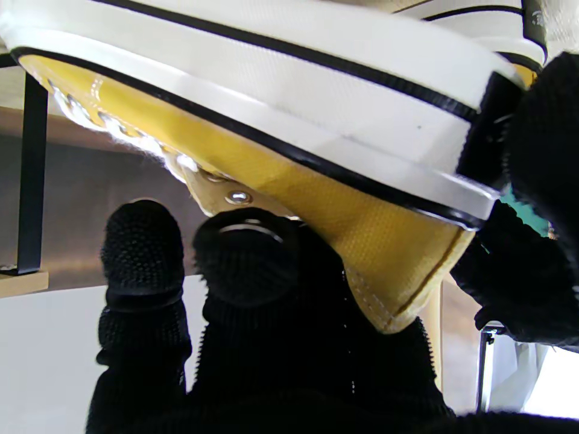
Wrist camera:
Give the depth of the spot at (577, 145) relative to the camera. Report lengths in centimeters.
About 5.4 cm.
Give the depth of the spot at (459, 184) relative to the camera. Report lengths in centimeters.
About 7.9 cm.
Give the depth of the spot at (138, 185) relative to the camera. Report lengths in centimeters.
About 47.3 cm.
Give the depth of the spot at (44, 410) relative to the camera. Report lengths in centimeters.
About 39.4 cm.
